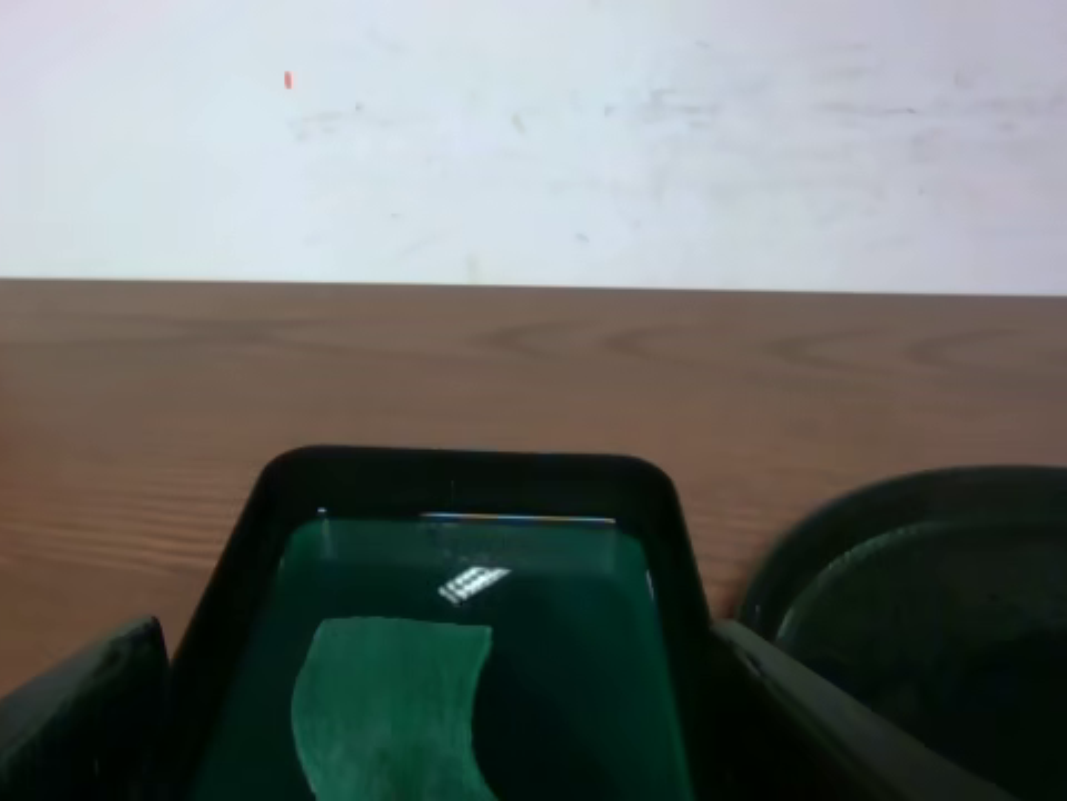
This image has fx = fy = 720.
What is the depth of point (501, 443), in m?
0.419
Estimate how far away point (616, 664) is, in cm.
28.5
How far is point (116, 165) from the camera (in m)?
0.587
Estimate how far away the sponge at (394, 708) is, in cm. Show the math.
True size ≈ 6.2 cm
Edges: (292, 708), (472, 708)
Size in the image = 472 − 292 = 180 px
Distance from the camera = focal length × true size / size in the image = 720 × 6.2 / 180 = 24.8 cm
